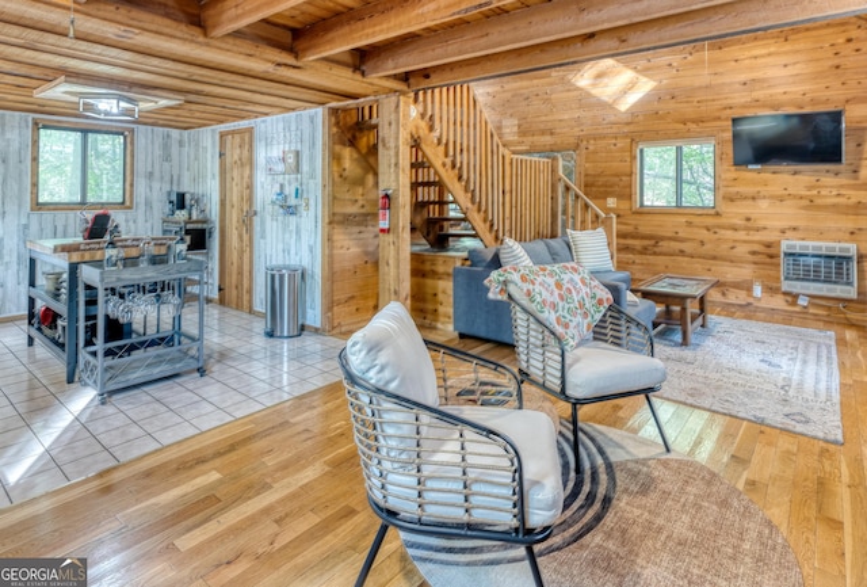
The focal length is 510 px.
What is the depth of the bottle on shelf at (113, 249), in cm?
341.4
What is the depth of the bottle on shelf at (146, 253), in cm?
361.9
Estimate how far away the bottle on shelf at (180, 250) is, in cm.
370.3
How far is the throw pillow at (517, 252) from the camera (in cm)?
439.8
